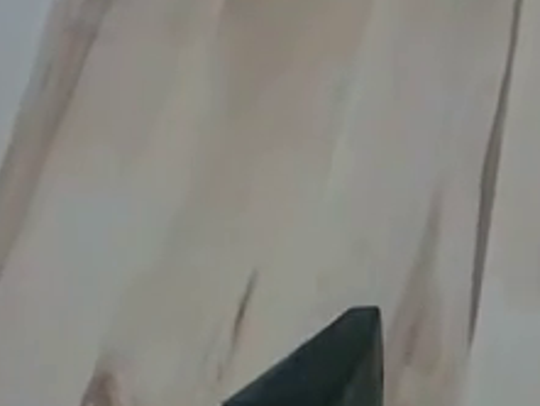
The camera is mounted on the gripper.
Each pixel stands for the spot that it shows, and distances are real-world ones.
point x=423, y=280 distance from point x=382, y=77 ... 6.2 cm
farther from viewpoint point x=423, y=280 vs point x=382, y=77 ... Point x=382, y=77
farther of point x=392, y=11 and point x=267, y=350 ... Point x=392, y=11
depth to point x=524, y=118 ... 20.6 cm
